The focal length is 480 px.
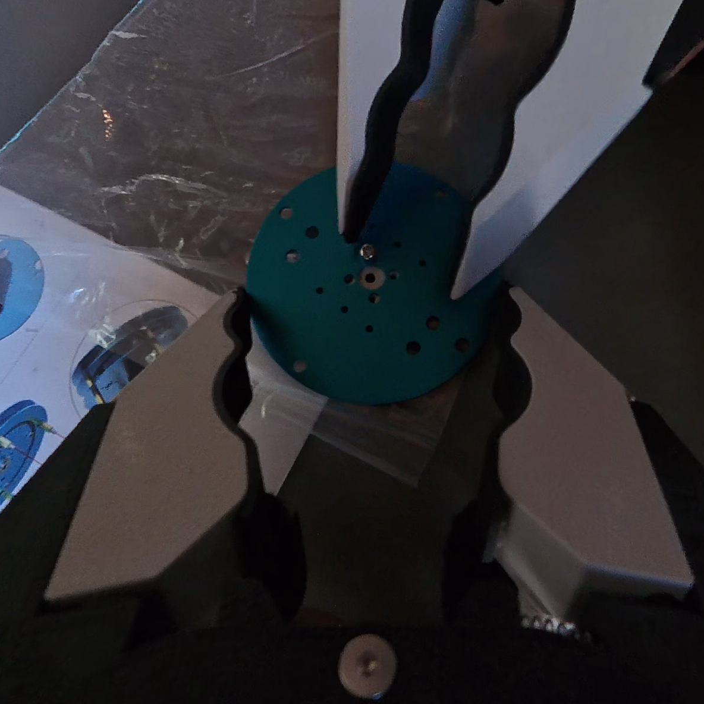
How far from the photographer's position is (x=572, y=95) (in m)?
0.097

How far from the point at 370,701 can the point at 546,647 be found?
0.019 m

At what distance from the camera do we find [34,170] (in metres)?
0.178

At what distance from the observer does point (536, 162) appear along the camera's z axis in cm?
10.5

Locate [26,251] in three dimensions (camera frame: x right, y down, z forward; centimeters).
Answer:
(-11.1, -3.5, 17.1)

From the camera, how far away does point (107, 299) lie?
16.4 centimetres

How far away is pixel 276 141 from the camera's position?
0.173 m

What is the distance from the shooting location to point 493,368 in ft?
0.478

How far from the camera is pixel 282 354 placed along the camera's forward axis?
14.8 cm

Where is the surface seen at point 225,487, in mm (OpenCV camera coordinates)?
(-19, 20, 75)

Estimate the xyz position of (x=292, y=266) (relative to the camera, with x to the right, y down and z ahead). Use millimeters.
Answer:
(-18, -28, 153)

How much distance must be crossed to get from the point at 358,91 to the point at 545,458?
9.8 cm

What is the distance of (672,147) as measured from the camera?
157mm

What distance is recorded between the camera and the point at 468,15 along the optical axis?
0.177m
